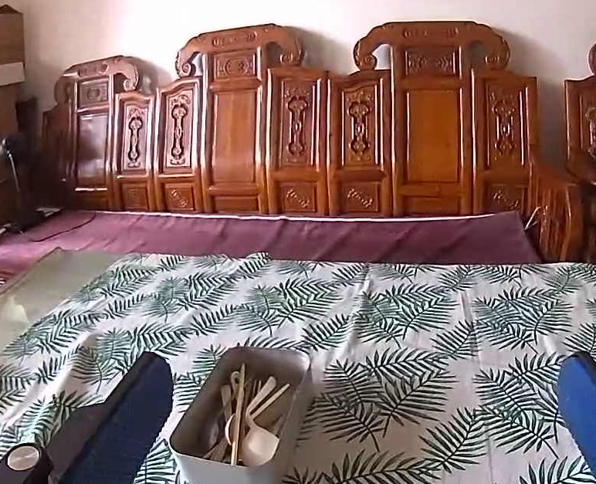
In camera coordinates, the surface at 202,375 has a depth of 67.1 cm.
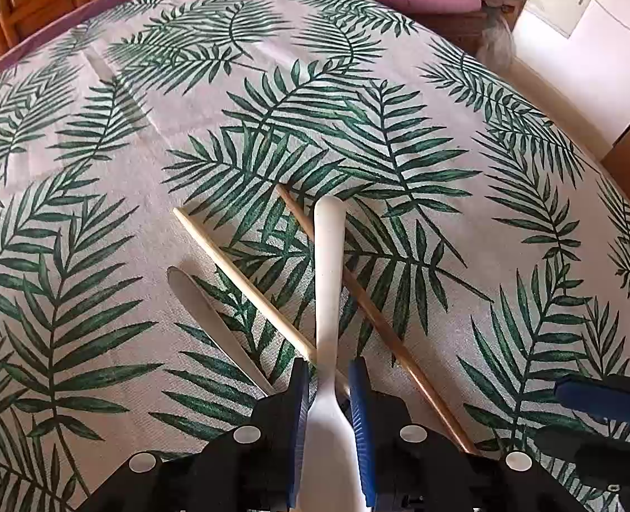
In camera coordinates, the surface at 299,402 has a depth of 9.3 cm.
